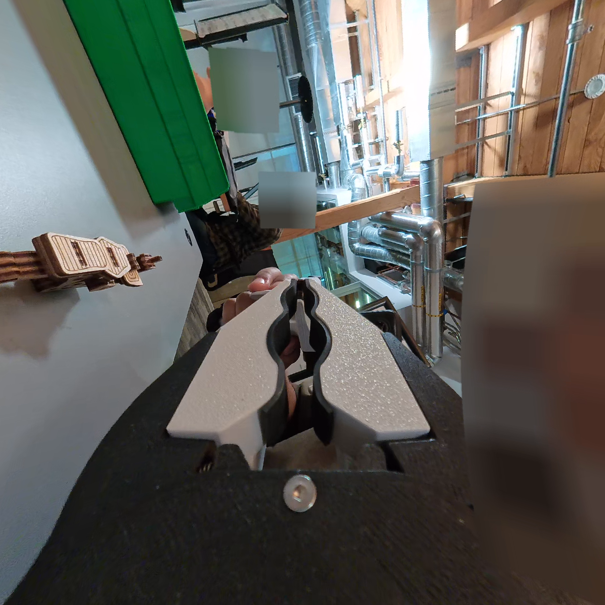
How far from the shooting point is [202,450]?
0.198ft

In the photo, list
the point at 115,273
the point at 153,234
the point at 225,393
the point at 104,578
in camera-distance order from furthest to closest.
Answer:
1. the point at 153,234
2. the point at 115,273
3. the point at 225,393
4. the point at 104,578

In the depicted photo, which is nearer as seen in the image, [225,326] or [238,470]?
[238,470]

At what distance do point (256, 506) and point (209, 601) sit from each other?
0.041 ft

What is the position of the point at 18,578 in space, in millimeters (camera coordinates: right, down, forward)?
(-87, 85, 83)

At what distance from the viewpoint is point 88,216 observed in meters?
0.195

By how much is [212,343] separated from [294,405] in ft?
1.229

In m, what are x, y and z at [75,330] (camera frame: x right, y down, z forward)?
(-0.119, 0.015, 0.144)

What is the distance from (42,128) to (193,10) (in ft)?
22.890

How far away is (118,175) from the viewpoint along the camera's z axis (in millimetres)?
279

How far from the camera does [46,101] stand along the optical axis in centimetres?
19.1

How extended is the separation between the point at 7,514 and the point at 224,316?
226 mm

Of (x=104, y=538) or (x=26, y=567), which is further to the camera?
(x=26, y=567)

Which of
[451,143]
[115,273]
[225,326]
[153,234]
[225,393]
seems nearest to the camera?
[225,393]

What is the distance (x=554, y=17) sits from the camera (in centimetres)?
203.3

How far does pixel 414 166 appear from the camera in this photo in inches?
120.59

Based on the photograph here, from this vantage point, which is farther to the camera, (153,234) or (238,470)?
(153,234)

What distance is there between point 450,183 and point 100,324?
377.3 cm

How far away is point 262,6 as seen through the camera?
3.565 ft

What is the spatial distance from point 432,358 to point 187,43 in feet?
11.151

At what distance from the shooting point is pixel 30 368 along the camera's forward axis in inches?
4.37

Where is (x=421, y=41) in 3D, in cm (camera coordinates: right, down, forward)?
(93.7, -204.9, 218.7)

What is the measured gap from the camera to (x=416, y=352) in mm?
772
